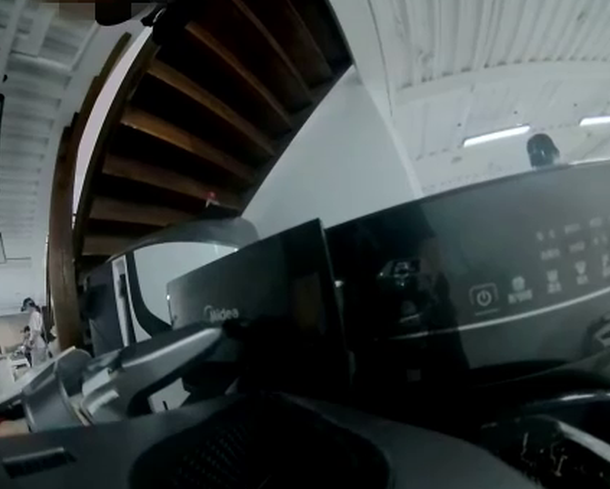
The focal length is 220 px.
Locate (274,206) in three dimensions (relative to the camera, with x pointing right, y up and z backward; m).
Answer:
(-0.255, 0.327, -1.874)

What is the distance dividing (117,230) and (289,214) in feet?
4.287

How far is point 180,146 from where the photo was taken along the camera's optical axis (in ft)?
3.753

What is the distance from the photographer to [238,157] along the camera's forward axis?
5.561 feet

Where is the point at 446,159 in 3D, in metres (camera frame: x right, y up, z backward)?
(2.648, 1.649, -3.814)

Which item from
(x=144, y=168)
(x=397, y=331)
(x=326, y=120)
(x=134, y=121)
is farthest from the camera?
(x=326, y=120)

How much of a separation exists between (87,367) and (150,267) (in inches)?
18.38

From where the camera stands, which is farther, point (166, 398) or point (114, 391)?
point (166, 398)

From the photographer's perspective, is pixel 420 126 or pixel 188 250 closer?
pixel 188 250

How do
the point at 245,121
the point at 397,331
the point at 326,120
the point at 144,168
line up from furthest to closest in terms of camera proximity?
1. the point at 326,120
2. the point at 245,121
3. the point at 144,168
4. the point at 397,331

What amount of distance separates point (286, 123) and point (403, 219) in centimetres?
184.3

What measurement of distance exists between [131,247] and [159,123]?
920mm

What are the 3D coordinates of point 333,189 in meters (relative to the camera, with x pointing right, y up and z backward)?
(0.229, 0.433, -1.742)

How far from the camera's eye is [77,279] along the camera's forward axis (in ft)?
3.026

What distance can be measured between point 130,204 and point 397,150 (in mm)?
1929

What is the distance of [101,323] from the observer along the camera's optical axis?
1.594 feet

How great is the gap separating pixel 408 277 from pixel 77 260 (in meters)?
1.655

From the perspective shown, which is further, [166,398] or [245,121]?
[245,121]

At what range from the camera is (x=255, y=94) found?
1345mm

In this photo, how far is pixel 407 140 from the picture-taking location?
3.209 m

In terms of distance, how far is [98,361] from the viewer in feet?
0.302

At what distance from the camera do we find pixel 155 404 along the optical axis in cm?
39.1

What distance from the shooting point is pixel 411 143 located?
331.7cm
